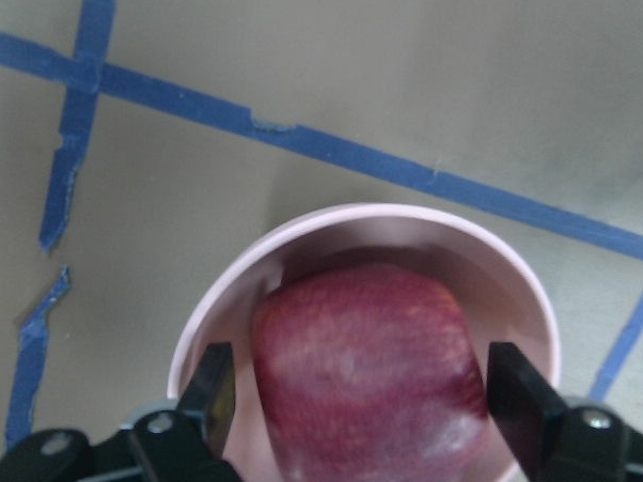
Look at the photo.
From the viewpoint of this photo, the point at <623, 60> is 0.185 metres away.
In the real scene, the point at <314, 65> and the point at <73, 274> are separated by 0.115 metres, point to point.
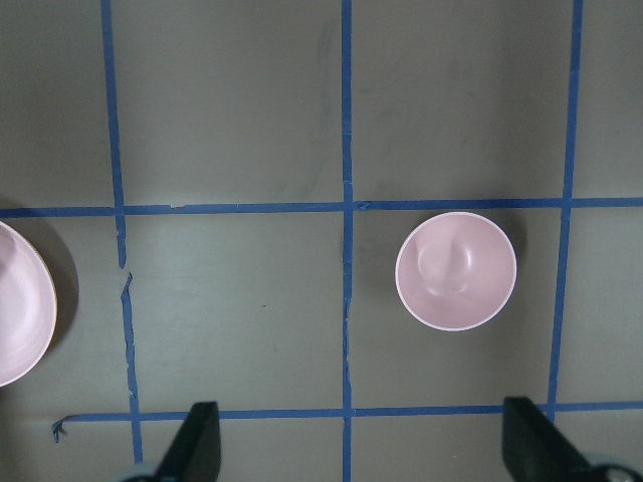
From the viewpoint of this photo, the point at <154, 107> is 0.484 metres away.
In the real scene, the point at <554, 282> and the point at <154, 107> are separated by 0.472 metres, point to point.
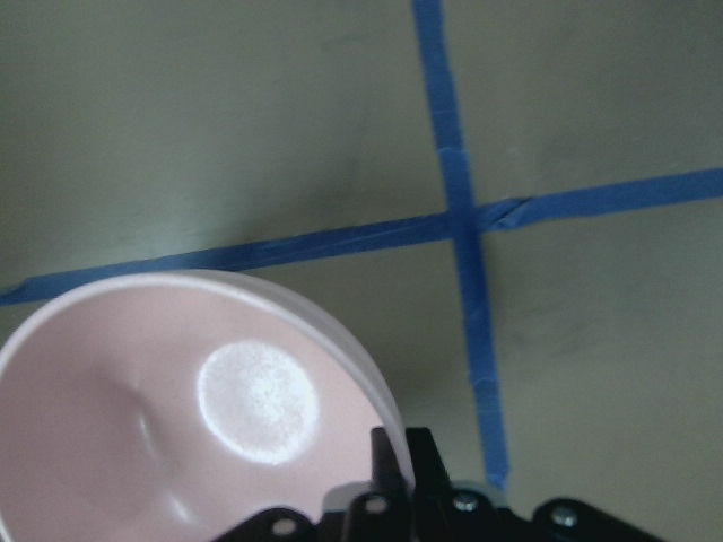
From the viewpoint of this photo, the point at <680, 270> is 0.185 metres away.
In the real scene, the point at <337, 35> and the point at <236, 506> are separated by 0.169 metres, point to point.
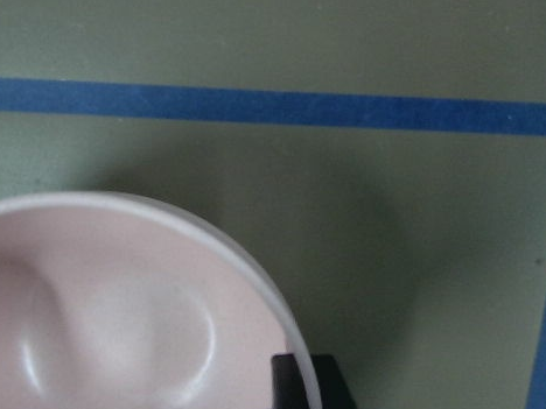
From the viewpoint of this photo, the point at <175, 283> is 0.176 metres away.
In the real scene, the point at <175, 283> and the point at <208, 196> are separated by 0.031 metres, point to point.
